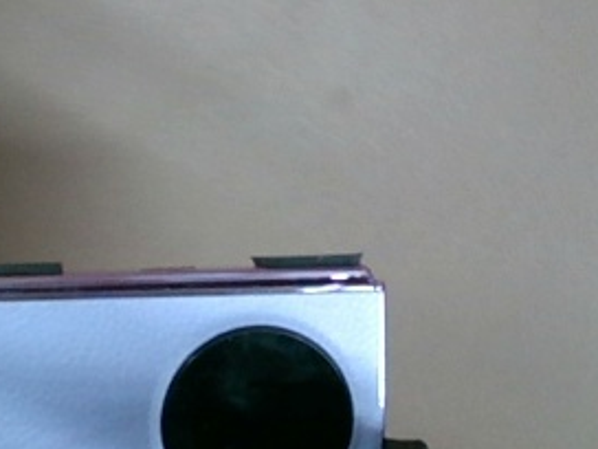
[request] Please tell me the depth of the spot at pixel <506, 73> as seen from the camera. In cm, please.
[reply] Approx. 30.5 cm.
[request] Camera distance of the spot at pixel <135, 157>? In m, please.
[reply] Approx. 0.269 m.
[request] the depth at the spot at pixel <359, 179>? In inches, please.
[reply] Approx. 11.8 in.
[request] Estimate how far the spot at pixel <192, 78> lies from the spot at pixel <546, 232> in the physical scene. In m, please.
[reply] Approx. 0.151 m.
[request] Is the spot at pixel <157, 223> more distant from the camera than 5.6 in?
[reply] Yes.
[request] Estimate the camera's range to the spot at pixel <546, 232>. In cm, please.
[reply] Approx. 33.3 cm.
